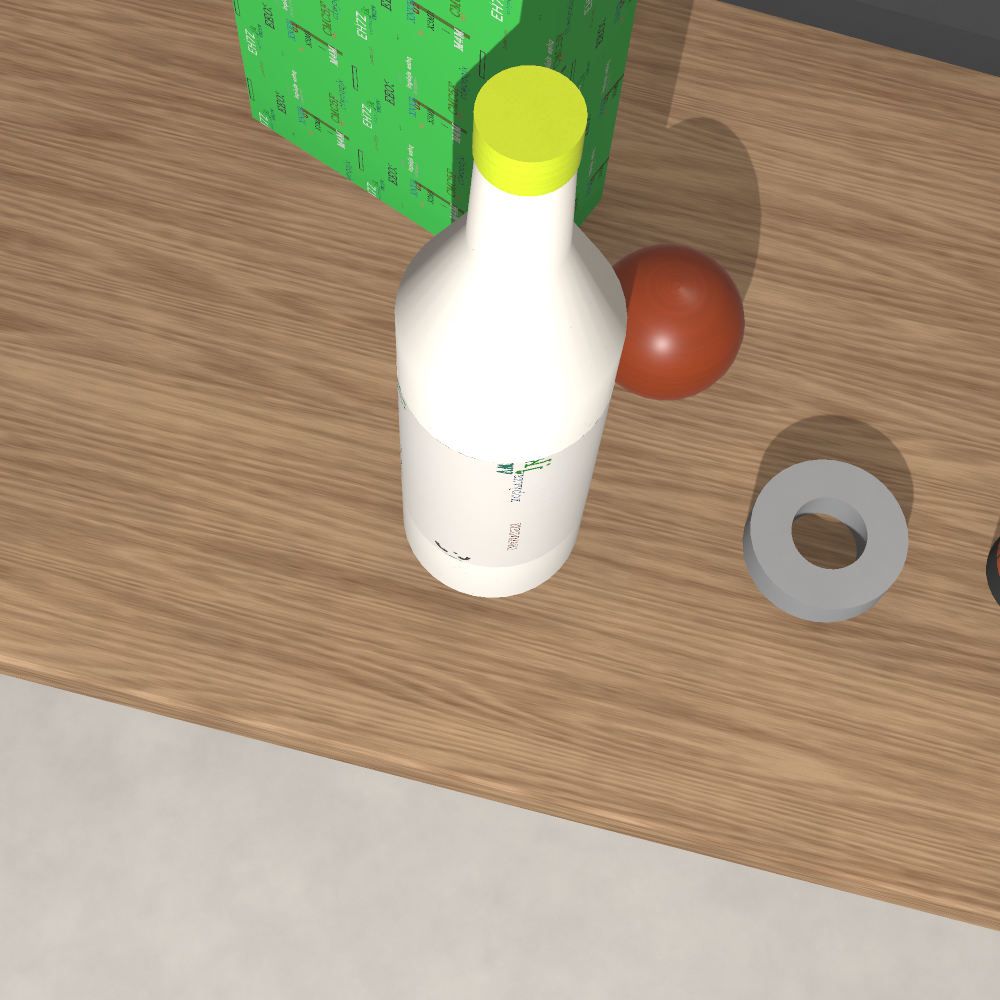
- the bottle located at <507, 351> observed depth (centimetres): 52
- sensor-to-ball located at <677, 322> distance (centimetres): 69
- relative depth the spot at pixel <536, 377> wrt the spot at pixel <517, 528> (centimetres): -11
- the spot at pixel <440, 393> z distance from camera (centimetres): 54
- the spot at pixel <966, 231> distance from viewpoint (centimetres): 79
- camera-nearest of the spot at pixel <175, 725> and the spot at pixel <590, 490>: spot at pixel <590, 490>
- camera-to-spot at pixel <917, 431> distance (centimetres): 75
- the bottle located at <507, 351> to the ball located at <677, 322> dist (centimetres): 19
